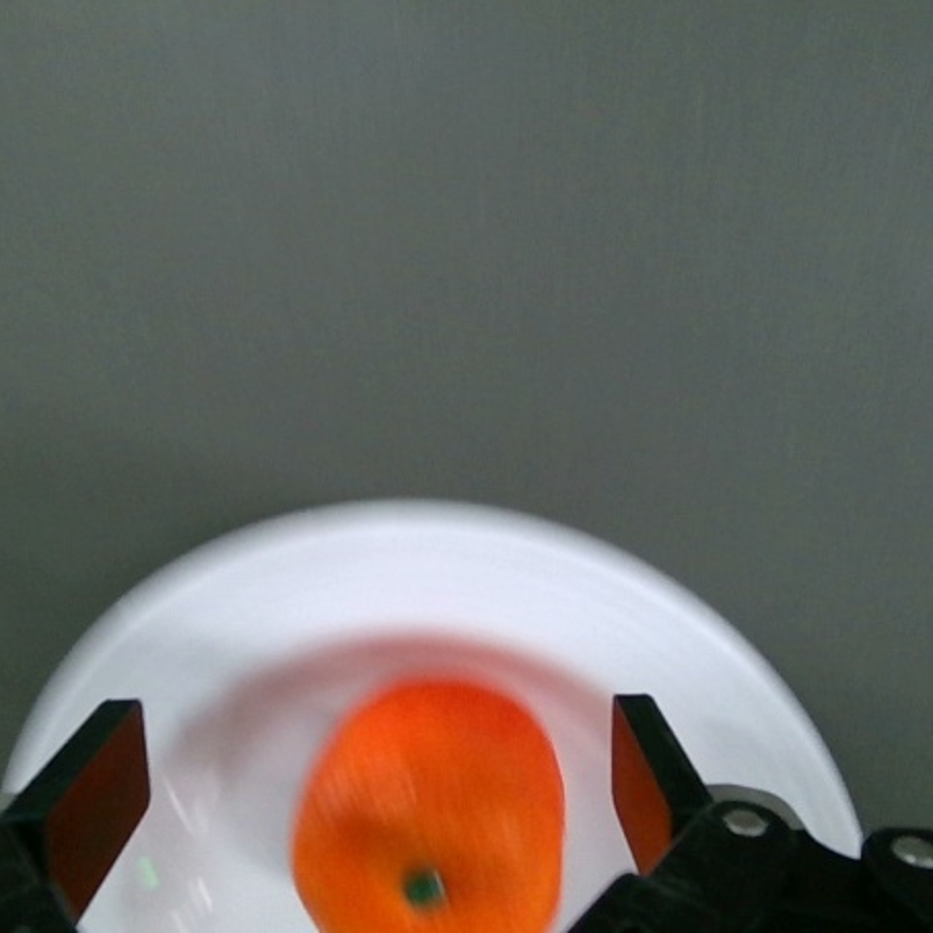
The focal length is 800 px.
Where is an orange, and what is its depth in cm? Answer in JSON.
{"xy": [429, 810], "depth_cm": 17.6}
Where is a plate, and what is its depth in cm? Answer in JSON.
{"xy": [429, 563], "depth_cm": 19.9}
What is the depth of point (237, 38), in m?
0.21
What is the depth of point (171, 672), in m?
0.20
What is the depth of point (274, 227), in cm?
21.4
